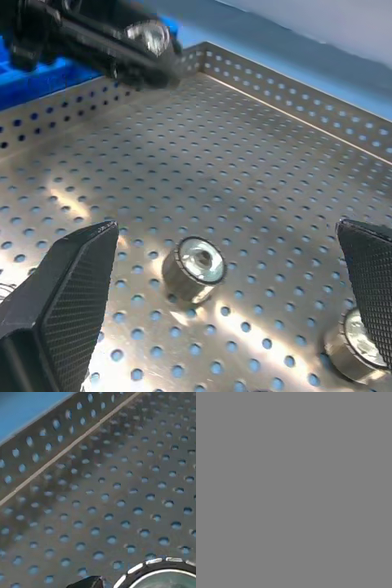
Which has the larger distance to the camera, the point at 101,556 or the point at 103,500? Return JSON.
=> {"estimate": "point at 103,500"}
How far away from the viewer does the point at 84,418 sit, in millimetres? Return JSON.
=> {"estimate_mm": 378}
Find out if the point at 75,553 is farther than 540 mm from the camera
Return JSON.
=> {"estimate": false}
Is the gap between the camera and the point at 91,462 smaller than 800 mm? Return JSON.
=> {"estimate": true}
Depth to the point at 34,537, please. Give it in millimetres. Return JSON.
=> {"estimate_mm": 278}
please estimate depth for the point at 151,544
Give it in millimetres. Return JSON.
=> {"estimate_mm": 253}
what's the real distance the point at 91,462 to the point at 151,544
Give it in millimetres. Return JSON.
=> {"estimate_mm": 120}
